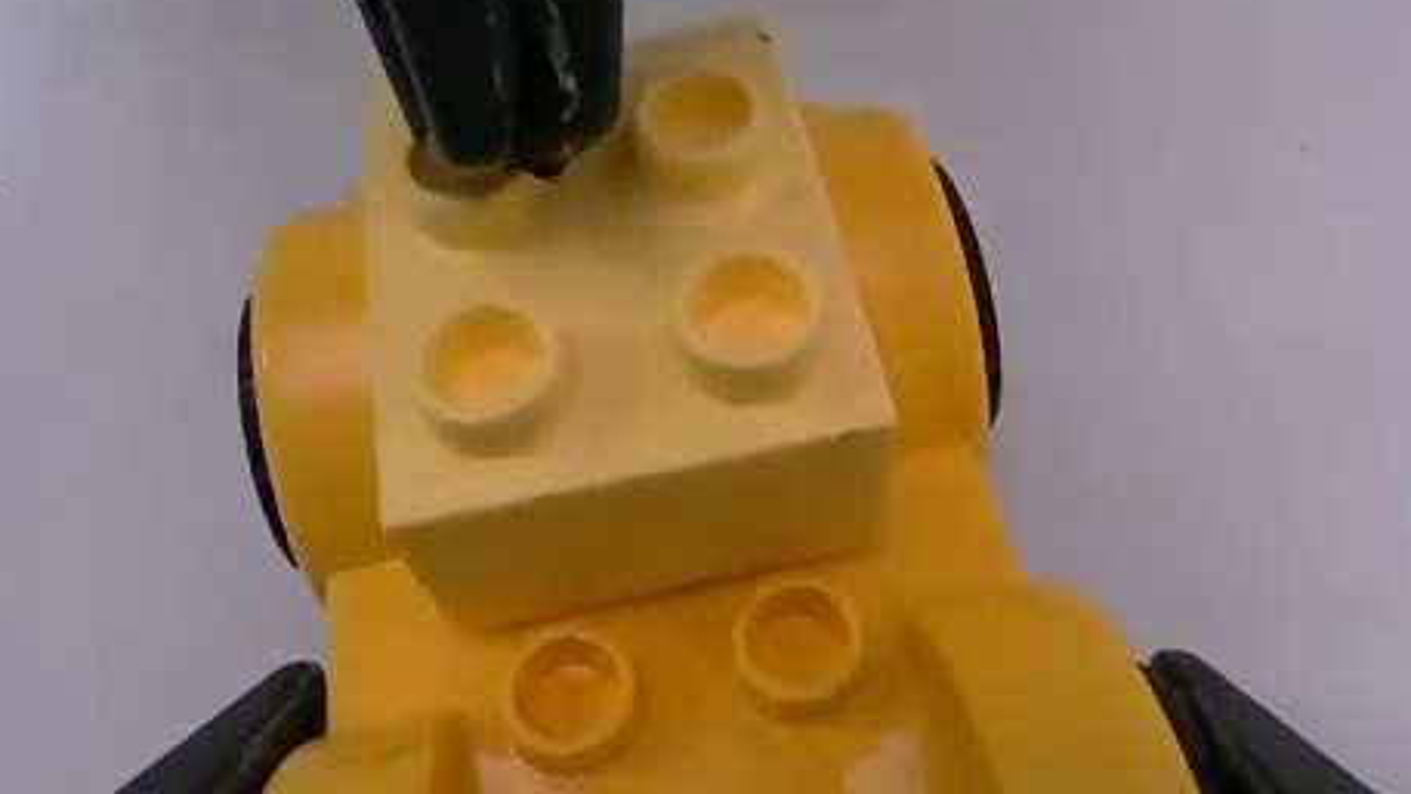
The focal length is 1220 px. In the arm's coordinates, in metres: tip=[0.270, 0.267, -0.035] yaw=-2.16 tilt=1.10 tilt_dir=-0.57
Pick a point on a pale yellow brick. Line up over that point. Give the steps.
Pale yellow brick: pixel (615, 344)
Going straight down, the gripper lands at: (744, 733)
Offset right in the picture ≈ -0.007 m
Offset up in the picture ≈ 0.016 m
Picture right, in the arm's axes = (cos(yaw), sin(yaw)) = (cos(-2.16), sin(-2.16)) = (-0.556, -0.831)
Picture up, in the arm's axes = (-sin(yaw), cos(yaw)) = (0.831, -0.556)
Move = offset right · picture right + offset up · picture up = -0.007 · (-0.556, -0.831) + 0.016 · (0.831, -0.556) = (0.017, -0.003) m
New position = tip + move = (0.270, 0.267) + (0.017, -0.003) = (0.287, 0.264) m
Distance to move = √(0.017² + (-0.003)²) = 0.017 m
Lined up before the move (within 0.02 m)? 0.017 < 0.02, so yes
